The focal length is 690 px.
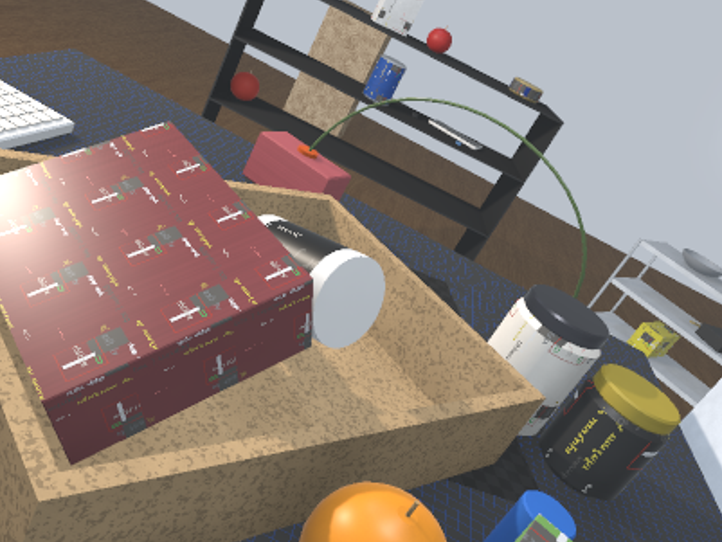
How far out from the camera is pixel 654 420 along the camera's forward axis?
0.569 metres

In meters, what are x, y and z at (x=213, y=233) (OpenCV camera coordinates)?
(-0.091, -0.023, 0.415)

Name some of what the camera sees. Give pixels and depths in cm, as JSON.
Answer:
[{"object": "jar", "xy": [607, 433], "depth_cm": 57.9}, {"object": "box", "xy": [134, 283], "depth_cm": 38.1}]

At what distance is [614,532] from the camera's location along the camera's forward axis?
0.582m

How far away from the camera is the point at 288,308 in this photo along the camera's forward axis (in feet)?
1.298

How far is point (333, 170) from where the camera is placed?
84.1 centimetres

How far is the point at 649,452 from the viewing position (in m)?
0.583

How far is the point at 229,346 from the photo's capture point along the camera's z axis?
38.4 centimetres

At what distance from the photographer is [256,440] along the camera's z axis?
34.6 centimetres

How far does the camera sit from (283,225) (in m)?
0.503

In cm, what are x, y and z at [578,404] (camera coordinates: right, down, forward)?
(18.3, 11.3, 60.3)
